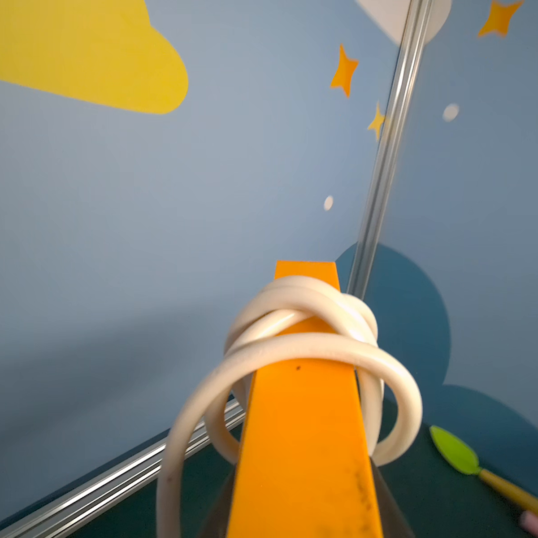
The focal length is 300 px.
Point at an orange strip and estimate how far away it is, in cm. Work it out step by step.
Pixel: (304, 486)
Edges: (241, 448), (366, 448)
Apparent span = 366 - 241 = 125 px
True span ≈ 3.1 cm
Distance from the camera = focal length * true span / apparent span = 300 * 3.1 / 125 = 7.4 cm
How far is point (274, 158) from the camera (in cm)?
42.6
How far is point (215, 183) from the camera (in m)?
0.373
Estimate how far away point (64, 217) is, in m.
0.275
